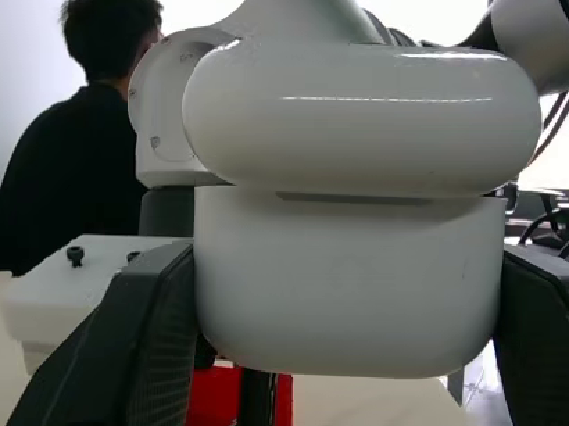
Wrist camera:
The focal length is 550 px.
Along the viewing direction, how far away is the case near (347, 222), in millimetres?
~83 mm
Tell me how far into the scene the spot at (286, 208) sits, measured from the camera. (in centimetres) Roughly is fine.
~8 cm
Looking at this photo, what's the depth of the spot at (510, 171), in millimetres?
~75 mm
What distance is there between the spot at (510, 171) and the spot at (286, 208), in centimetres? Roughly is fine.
~3 cm
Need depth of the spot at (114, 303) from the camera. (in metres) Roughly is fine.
~0.07 m
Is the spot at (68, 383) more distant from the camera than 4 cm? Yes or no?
yes
